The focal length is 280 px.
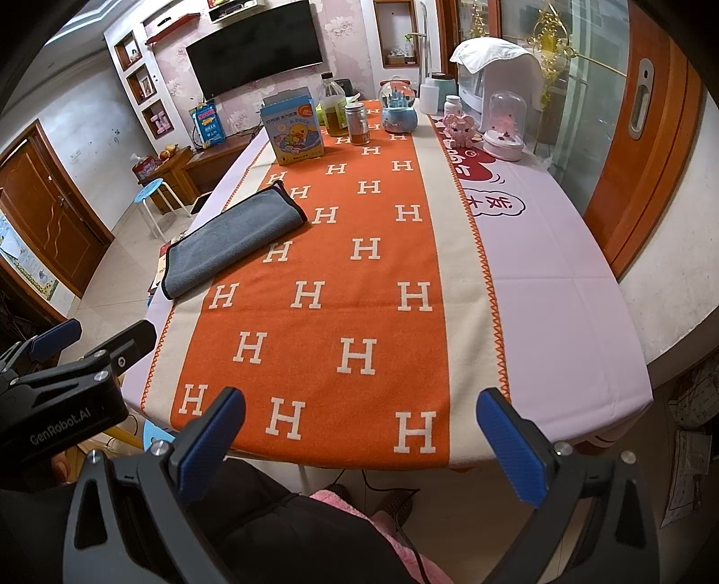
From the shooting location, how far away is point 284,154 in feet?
1.967

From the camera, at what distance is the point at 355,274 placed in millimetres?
395

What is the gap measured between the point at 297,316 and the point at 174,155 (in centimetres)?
269.6

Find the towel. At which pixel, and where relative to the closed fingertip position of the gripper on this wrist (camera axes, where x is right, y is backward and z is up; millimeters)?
(234, 241), offset (-237, -334, 164)

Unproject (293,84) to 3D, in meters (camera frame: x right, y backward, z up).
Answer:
(-0.560, -1.672, 1.873)

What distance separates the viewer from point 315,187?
0.540 meters

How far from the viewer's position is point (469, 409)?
27.3 centimetres

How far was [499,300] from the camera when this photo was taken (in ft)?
1.114

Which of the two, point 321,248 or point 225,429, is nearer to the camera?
point 225,429

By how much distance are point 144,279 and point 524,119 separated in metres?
2.472

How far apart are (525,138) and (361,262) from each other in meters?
0.652

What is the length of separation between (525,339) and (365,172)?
0.459 meters

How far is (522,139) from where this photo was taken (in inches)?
19.67

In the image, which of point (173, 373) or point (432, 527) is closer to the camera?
point (173, 373)

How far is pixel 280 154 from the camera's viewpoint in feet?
1.965

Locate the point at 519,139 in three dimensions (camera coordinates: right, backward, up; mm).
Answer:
(391, -499, 418)

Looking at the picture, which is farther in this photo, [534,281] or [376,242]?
[376,242]

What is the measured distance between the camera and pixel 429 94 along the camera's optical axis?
66.8 cm
